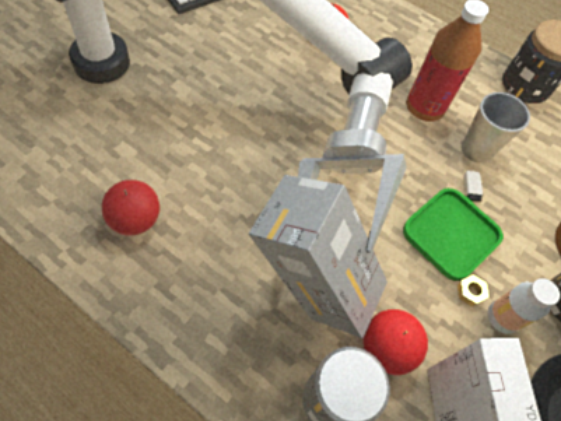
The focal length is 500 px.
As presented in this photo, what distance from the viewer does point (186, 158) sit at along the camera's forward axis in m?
0.732

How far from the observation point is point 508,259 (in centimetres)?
70.0

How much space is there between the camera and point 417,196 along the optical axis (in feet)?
2.413

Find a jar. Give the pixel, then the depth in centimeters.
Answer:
(543,60), 76.0 centimeters

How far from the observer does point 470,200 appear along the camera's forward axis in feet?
2.411

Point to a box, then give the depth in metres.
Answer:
[484,397], 0.478 metres

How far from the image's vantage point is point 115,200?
2.023ft

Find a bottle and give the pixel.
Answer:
[522,305]

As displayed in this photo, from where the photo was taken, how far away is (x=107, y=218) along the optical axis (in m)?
0.624

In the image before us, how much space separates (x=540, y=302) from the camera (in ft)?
1.865

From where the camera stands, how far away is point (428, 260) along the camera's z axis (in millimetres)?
687
